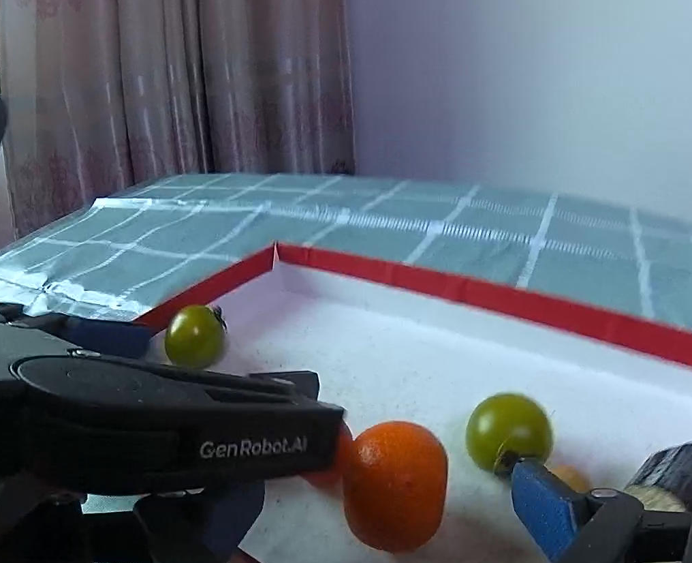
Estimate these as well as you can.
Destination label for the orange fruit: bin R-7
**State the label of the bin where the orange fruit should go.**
R-7

**What's the as-the-crow-flies distance from the point at [383, 37] to the point at [395, 485], in cm? Return JSON.**
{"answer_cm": 125}

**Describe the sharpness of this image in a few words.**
Slightly soft and grainy

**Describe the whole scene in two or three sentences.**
A black gripper with blue pads reaches over a white tray with a red rim that holds small round fruits, some green and some orange. The tray rests on a grey-green cloth with a white grid pattern. Behind it are a patterned curtain and a plain pale wall.

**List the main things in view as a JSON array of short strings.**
["patterned curtain", "pale wall", "checked cloth", "white tray with red rim", "green round fruits", "orange fruit", "black gripper"]

